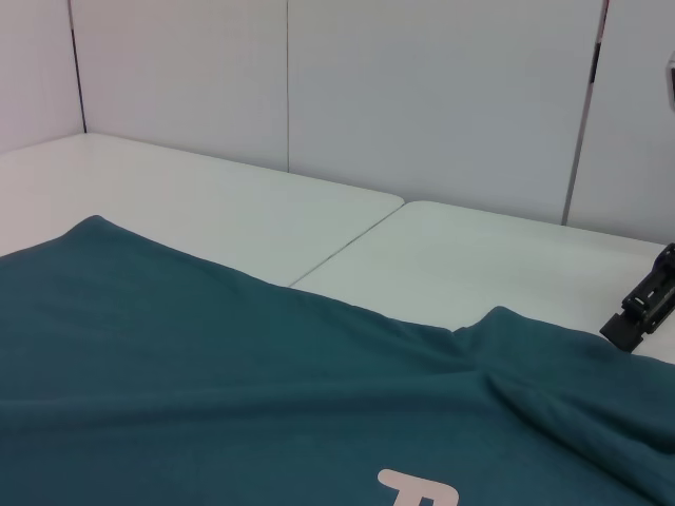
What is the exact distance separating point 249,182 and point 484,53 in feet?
1.128

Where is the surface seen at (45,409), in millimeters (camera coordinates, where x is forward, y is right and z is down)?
(415, -183, 98)

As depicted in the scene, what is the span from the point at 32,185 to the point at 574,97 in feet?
2.199

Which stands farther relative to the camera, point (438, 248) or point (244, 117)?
point (244, 117)

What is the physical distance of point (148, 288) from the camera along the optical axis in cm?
57.9

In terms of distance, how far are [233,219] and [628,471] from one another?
499 millimetres

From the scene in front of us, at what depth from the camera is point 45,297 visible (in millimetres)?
557

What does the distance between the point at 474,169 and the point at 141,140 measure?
54.5 cm

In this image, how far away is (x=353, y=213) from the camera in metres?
0.782

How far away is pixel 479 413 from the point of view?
0.425 m

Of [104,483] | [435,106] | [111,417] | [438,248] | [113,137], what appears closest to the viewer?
[104,483]

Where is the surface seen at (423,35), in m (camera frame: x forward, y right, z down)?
(0.773, 0.110, -0.266)

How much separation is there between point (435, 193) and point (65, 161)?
52.9 centimetres

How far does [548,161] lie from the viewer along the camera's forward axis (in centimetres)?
75.1

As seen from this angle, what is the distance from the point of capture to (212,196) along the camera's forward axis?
2.698 feet

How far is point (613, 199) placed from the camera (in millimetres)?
731

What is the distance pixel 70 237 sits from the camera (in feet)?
2.207

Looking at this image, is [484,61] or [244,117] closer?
[484,61]

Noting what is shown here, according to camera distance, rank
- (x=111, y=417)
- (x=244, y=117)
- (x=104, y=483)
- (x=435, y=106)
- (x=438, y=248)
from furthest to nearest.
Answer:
(x=244, y=117), (x=435, y=106), (x=438, y=248), (x=111, y=417), (x=104, y=483)

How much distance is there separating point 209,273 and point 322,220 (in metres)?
0.193

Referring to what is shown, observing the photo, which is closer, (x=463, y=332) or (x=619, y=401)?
(x=619, y=401)

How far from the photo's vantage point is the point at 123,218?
741 mm

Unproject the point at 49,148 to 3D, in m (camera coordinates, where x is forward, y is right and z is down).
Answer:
(0.993, -0.432, -0.168)
